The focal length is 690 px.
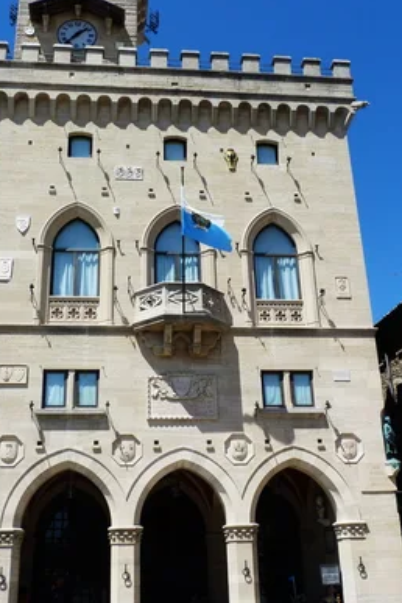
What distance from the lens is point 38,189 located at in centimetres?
2626

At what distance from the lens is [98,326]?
24.6 m

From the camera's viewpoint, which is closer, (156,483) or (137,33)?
(156,483)

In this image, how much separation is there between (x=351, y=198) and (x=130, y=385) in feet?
38.8

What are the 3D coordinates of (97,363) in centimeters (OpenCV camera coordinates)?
(-365, 219, 2422)

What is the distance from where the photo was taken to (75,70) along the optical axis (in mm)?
27485

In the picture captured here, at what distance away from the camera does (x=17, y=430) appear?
23.1 metres

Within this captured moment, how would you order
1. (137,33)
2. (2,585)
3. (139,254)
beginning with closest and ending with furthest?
(2,585), (139,254), (137,33)

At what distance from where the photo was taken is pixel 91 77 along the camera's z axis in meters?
27.5

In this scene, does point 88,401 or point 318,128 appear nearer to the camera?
point 88,401

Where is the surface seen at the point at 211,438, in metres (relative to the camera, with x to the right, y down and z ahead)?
(0.34, 4.71, 23.85)

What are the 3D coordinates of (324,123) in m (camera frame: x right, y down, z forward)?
(5.24, -7.52, 28.92)

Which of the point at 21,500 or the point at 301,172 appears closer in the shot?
the point at 21,500

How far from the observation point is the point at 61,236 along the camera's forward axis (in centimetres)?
2613

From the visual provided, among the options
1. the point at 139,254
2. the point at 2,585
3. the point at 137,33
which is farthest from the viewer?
the point at 137,33

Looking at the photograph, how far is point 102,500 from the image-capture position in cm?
2677

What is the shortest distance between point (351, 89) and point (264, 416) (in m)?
14.6

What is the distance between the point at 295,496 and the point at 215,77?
1757cm

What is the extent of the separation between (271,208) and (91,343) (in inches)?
353

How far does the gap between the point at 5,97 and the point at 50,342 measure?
10.2 metres

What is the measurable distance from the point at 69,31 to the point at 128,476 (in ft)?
73.6

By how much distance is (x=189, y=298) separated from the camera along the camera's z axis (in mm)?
24150

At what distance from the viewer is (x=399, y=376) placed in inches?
1357
